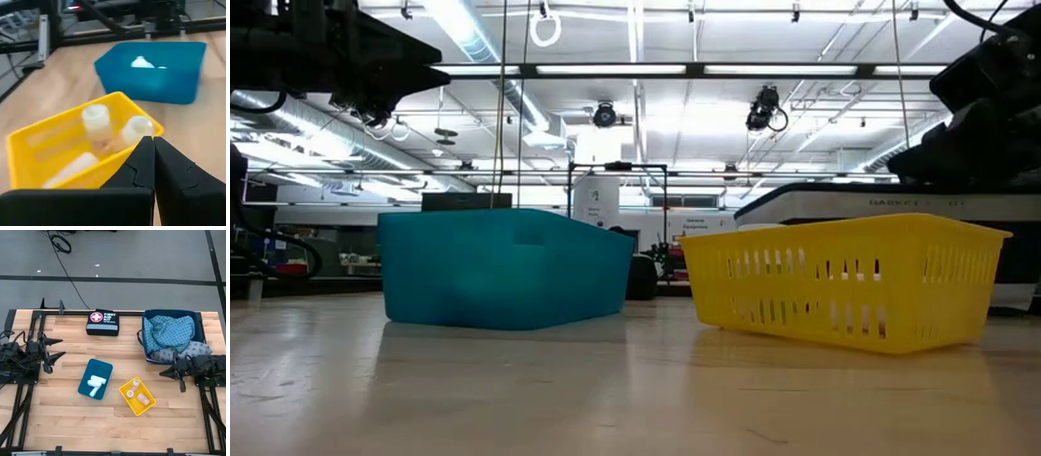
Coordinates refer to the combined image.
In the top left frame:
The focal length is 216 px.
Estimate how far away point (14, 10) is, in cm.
80.0
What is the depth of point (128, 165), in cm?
7.3
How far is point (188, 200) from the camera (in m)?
0.060
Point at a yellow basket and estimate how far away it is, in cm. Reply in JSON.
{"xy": [44, 146], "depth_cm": 27.8}
